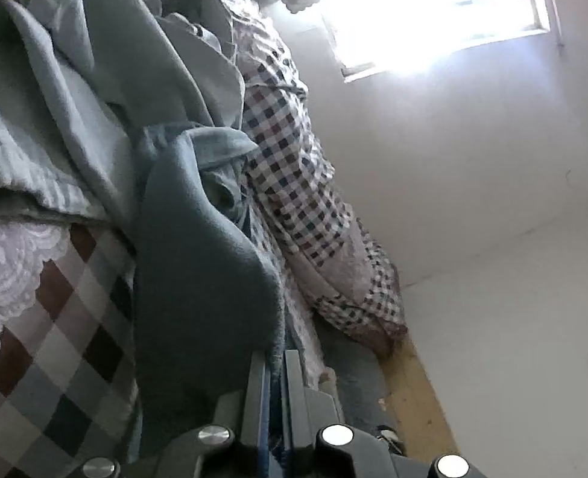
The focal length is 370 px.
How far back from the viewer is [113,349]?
0.620ft

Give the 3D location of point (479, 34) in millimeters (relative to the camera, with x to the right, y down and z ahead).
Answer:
(880, -968, 1398)

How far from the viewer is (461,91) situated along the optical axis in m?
1.460

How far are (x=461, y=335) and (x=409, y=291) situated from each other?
1.381ft

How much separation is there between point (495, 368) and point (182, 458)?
1712mm

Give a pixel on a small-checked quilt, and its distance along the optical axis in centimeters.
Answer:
[295,162], 99.4 centimeters

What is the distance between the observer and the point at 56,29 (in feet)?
0.624

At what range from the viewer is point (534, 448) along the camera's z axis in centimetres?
105.3

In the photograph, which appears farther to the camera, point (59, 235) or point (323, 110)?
point (323, 110)

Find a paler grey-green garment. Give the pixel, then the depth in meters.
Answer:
(35,119), 0.161 meters

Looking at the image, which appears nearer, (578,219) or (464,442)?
(464,442)

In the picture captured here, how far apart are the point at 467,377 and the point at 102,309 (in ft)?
5.314

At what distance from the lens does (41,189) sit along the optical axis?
0.147 m

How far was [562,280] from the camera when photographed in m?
1.597

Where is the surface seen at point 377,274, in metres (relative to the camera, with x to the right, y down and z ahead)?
(0.322, 0.136, 1.409)

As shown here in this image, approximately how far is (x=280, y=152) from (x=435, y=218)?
1.117 m

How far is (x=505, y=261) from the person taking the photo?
185.9 centimetres

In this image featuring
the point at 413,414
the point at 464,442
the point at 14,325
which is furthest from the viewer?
the point at 413,414

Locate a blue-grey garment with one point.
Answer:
(192, 282)

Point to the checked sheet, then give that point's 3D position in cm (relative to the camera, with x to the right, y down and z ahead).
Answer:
(35, 361), at (-11.7, 5.4, 13.3)

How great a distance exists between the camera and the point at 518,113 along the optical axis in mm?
1534
